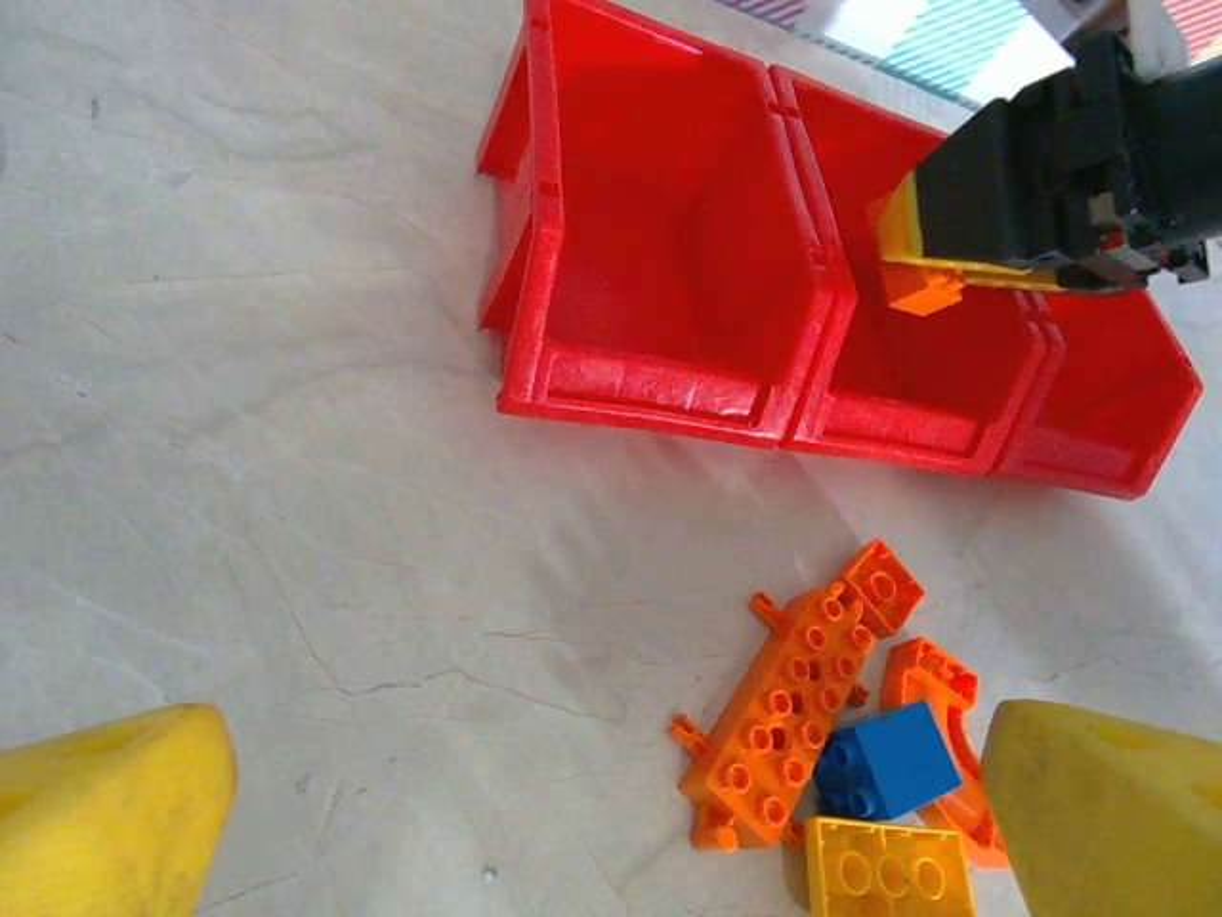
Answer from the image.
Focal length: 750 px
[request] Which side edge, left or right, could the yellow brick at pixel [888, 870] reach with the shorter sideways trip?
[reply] right
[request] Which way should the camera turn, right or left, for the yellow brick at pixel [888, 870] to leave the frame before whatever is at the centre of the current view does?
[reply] left
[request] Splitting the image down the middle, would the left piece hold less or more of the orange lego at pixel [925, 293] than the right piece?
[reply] less
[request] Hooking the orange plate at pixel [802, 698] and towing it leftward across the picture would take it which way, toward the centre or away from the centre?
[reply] toward the centre
